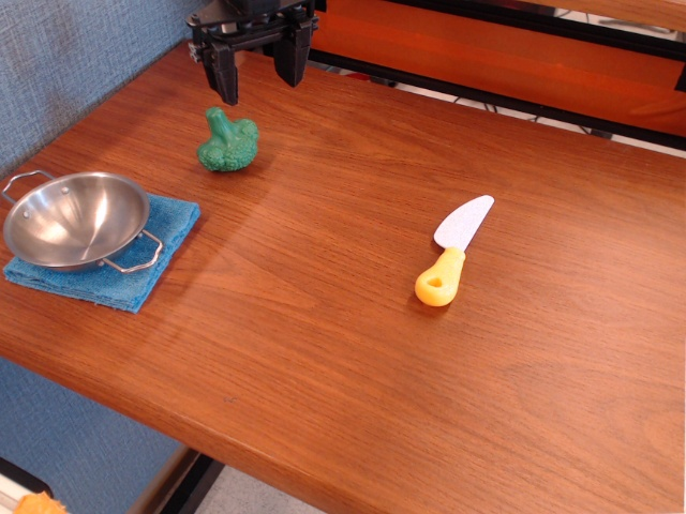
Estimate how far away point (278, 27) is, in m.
0.472
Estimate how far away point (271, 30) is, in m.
0.470
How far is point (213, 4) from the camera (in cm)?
44.9
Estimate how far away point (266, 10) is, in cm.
44.8
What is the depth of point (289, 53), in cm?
49.3
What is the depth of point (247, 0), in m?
0.435
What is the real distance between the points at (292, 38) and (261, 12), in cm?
4.1
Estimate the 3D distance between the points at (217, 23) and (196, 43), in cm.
2.1
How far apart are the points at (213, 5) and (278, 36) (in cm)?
5.2
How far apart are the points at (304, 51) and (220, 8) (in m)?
0.072
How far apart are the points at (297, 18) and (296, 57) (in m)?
0.028
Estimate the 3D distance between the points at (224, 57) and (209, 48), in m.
0.012
